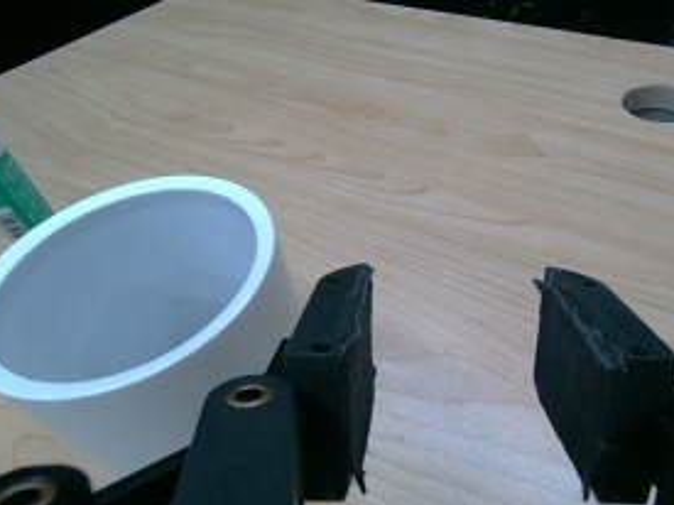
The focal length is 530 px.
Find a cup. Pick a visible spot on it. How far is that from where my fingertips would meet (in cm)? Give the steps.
Where the fingertips would meet: pixel (455, 335), depth ≈ 11.2 cm
Cup: pixel (131, 307), depth ≈ 18.9 cm
Forward = object depth − fingertip depth = 18.9 − 11.2 = 7.7 cm
Right of the fingertips ≈ -10.9 cm
Down from the fingertips ≈ -0.4 cm
Total distance = √(forward² + right² + down²) = √(7.7² + (-10.9)² + (-0.4)²) = 13.4 cm
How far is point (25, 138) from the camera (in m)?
0.406
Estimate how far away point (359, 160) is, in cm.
33.9
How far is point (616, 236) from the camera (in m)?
0.270
